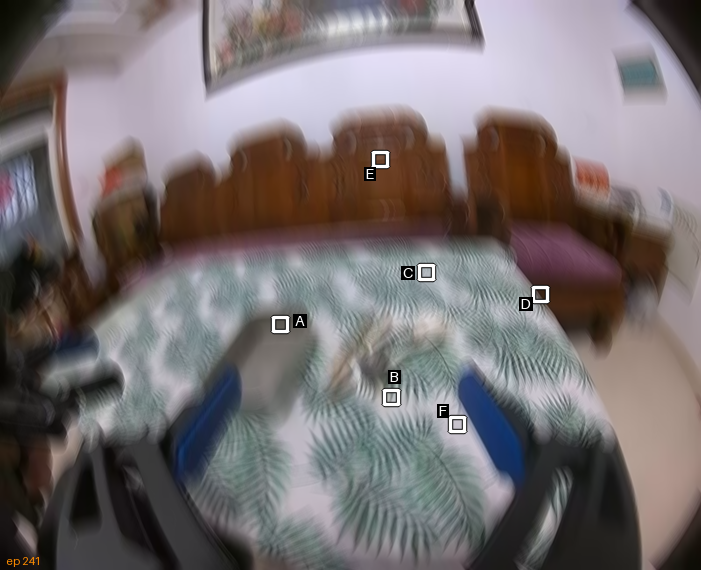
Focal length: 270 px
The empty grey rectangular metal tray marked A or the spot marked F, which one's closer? spot marked F
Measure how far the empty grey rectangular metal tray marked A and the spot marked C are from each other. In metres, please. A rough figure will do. 0.38
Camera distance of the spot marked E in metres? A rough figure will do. 1.34
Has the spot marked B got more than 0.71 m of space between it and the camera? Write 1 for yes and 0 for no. 0
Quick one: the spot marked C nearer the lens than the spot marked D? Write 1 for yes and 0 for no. 1
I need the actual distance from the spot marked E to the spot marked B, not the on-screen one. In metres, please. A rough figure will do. 1.34
